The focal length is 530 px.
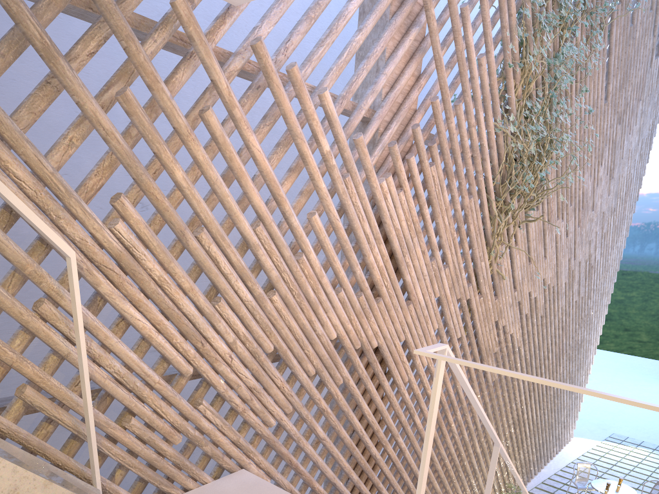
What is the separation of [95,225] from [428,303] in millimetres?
1586

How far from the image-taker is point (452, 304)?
2.64m

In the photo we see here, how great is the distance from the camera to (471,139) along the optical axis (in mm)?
2610

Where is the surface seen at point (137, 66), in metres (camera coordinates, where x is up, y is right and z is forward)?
(0.33, -0.39, 1.28)

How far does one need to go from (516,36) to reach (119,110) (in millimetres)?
1843

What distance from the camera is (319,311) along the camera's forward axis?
180cm

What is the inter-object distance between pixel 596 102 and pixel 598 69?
0.39 meters

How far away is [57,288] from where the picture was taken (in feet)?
3.62

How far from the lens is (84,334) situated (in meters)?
1.11

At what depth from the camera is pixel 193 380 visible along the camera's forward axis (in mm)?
3306

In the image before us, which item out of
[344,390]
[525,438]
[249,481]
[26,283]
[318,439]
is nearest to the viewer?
[249,481]

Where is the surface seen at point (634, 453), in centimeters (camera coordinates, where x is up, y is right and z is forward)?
(-221, 351, 568)

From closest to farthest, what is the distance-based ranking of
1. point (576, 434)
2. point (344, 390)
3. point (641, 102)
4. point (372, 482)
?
point (344, 390)
point (372, 482)
point (641, 102)
point (576, 434)

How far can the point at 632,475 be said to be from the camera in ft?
16.5

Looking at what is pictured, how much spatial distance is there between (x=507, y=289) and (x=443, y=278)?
910mm

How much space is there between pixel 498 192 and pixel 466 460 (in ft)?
5.04

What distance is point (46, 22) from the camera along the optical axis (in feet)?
3.90

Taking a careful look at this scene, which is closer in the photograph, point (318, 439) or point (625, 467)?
point (318, 439)

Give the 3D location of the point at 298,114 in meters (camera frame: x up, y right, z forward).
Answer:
(0.35, -0.09, 1.79)

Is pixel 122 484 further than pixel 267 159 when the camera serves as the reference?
Yes

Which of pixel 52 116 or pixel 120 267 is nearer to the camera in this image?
pixel 120 267

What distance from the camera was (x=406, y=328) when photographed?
2.30 metres

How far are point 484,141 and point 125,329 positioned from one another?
1.92m
